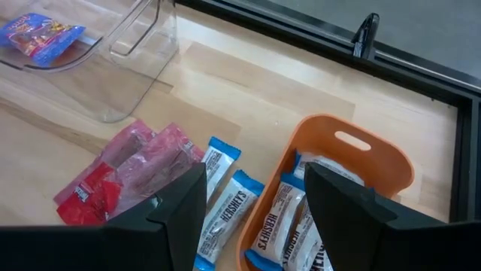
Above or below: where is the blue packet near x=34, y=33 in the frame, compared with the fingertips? Above.
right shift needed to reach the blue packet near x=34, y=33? No.
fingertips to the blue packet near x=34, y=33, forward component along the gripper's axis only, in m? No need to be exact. 0.23
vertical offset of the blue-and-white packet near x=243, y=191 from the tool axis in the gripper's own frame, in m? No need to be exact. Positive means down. 0.08
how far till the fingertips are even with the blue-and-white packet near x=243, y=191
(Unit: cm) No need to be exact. 10
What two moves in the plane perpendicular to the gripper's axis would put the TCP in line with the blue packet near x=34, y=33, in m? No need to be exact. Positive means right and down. -0.27, -0.07
